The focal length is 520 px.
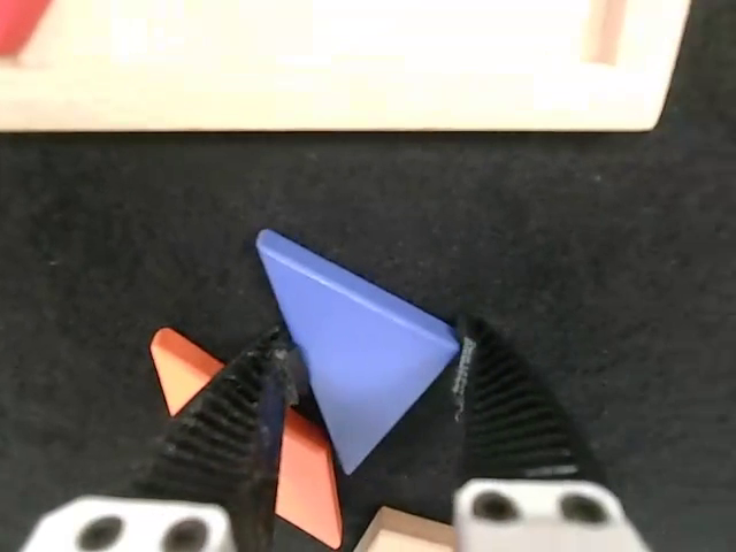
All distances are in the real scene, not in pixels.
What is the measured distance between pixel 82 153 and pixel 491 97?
0.08m

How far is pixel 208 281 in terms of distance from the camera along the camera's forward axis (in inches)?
4.48

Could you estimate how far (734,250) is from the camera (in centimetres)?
11.2

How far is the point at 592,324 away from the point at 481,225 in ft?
0.12

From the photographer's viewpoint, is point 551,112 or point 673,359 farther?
point 673,359

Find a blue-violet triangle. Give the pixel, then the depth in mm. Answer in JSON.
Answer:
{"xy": [345, 332], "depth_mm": 113}

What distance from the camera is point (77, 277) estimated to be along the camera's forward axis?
4.45 inches

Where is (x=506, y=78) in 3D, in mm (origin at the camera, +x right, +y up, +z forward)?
(25, 33, 92)

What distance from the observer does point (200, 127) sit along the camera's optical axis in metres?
0.10

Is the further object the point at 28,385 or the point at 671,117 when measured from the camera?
the point at 28,385

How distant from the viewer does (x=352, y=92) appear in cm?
9.3

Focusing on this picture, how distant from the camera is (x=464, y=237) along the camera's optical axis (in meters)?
0.11

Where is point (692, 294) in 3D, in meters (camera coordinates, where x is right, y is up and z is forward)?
(0.074, -0.006, 0.117)

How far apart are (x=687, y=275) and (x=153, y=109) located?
0.11 metres

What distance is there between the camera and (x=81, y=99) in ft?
0.30

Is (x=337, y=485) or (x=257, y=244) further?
(x=337, y=485)

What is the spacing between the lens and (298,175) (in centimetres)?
10.3
